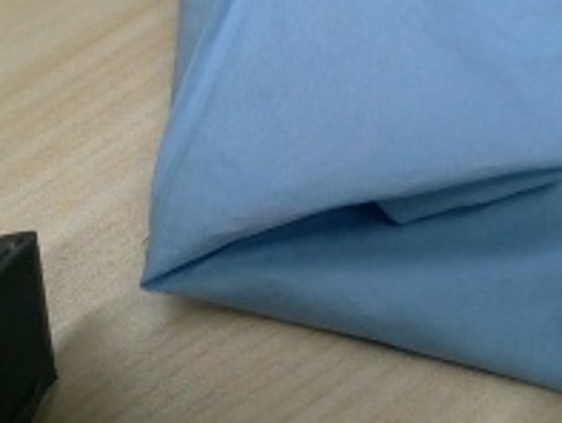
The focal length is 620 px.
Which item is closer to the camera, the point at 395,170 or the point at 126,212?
the point at 395,170

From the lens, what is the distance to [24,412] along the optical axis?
7.8 cm

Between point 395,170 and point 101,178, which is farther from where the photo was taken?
point 101,178

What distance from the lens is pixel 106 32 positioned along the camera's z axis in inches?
5.10

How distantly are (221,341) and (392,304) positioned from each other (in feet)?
0.092

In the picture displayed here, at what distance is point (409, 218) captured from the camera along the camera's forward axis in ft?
0.307

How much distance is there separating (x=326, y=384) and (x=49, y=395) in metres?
0.043

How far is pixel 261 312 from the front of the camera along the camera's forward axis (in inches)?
3.63

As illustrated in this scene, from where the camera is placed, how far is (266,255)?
9.1 centimetres

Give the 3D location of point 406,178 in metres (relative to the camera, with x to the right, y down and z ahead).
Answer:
(0.018, -0.005, 0.089)

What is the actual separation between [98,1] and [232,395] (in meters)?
0.089

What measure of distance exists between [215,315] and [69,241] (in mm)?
30

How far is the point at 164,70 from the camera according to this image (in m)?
0.125

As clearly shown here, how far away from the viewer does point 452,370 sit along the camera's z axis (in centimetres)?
9.0

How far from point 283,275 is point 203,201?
0.61 inches

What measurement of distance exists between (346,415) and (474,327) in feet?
0.077

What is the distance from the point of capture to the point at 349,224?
0.309 ft

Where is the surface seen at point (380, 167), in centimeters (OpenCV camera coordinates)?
(1.4, -0.6, 8.9)

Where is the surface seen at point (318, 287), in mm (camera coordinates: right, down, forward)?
(5, 11, 89)

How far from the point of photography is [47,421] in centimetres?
9.3
